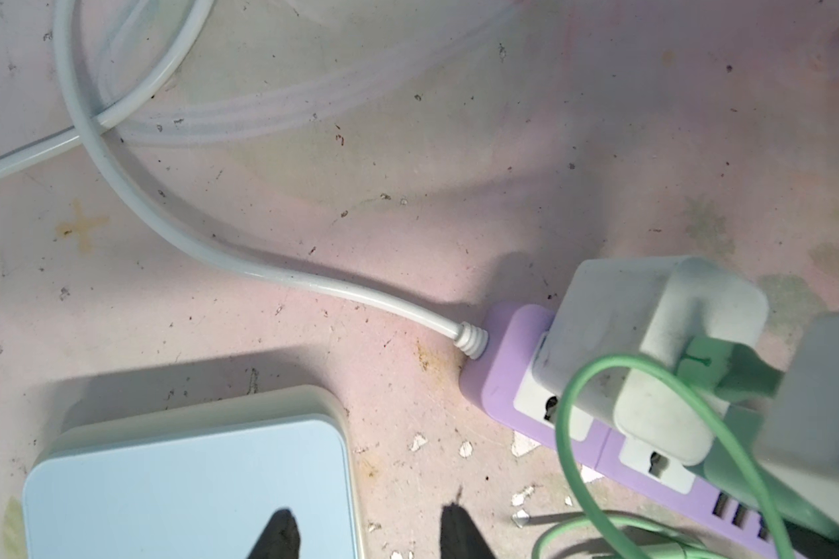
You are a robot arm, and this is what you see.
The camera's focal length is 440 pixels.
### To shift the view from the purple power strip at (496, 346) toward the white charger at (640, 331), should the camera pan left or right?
right

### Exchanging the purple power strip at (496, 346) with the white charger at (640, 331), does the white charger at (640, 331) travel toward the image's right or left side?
left

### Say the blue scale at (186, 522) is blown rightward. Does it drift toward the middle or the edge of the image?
the middle

